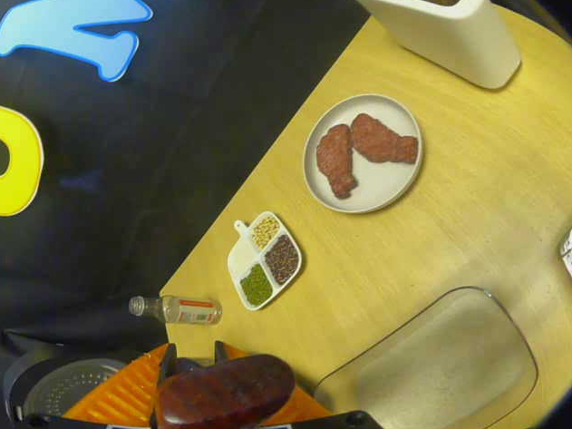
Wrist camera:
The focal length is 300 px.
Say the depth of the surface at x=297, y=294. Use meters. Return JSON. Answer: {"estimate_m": 0.463}
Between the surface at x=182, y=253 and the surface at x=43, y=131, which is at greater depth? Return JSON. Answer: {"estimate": "surface at x=182, y=253"}
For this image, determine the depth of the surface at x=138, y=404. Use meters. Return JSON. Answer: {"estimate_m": 0.066}
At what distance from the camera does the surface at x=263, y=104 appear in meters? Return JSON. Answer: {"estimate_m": 0.575}
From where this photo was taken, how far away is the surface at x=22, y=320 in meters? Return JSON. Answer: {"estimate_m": 0.587}
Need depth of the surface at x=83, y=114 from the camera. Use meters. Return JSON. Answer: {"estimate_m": 0.401}
